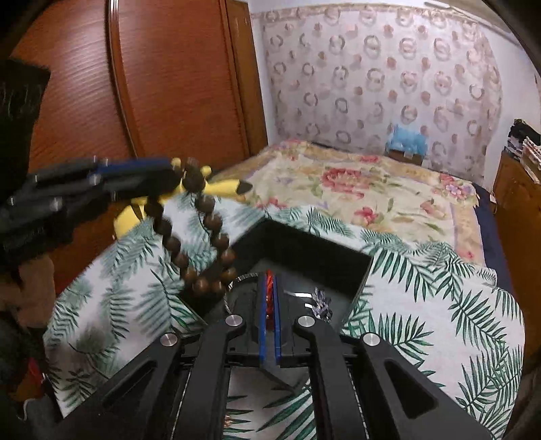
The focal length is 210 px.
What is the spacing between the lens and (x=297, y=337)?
74 mm

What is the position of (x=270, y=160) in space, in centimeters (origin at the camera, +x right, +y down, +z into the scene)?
(0.7, -38.6, 115.1)

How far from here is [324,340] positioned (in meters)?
0.068

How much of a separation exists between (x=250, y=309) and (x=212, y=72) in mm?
1249

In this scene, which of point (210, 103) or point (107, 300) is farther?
point (210, 103)

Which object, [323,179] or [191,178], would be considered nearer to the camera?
[191,178]

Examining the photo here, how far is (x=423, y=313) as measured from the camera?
0.161m

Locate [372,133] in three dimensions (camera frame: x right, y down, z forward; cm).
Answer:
(94.6, -87.5, 160.3)

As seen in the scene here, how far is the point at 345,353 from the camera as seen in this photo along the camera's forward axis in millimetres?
66

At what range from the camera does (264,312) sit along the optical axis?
0.088 m

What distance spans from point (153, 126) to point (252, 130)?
0.718 metres

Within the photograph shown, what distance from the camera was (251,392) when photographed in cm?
14.0

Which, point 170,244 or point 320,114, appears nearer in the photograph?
point 170,244

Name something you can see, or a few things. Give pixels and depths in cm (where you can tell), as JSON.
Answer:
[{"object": "silver ring", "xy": [237, 280]}, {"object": "hair comb", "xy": [321, 304], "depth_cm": 18.4}]

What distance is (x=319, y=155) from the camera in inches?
48.22

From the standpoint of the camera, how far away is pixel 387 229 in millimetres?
663

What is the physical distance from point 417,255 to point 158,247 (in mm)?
594

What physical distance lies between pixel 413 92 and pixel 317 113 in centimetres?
97.3
